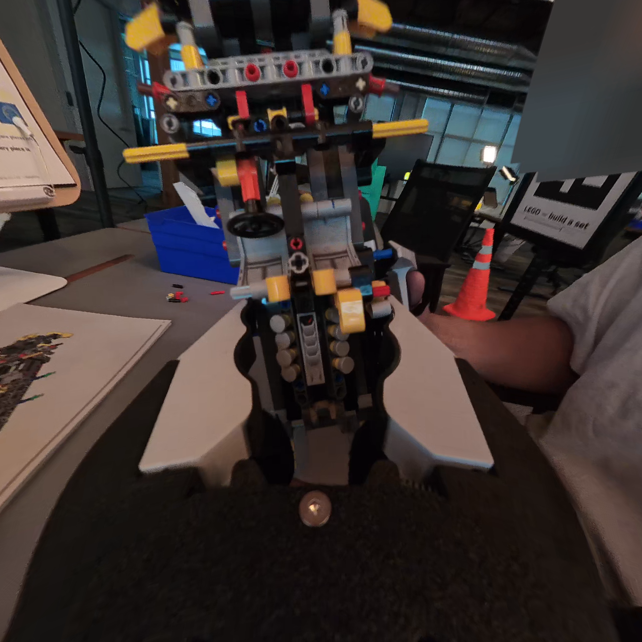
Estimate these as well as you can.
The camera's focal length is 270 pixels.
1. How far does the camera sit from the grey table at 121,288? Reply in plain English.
Somewhere near 43.2 cm.
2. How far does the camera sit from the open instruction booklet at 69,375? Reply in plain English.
Somewhere near 26.7 cm.
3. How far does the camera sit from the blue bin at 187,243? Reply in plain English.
Somewhere near 46.7 cm.
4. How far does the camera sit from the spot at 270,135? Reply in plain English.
Somewhere near 10.4 cm.
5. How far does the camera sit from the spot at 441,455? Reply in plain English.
Somewhere near 6.2 cm.
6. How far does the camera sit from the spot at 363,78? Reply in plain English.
Somewhere near 10.8 cm.
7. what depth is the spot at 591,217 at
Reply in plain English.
51.1 cm or so.
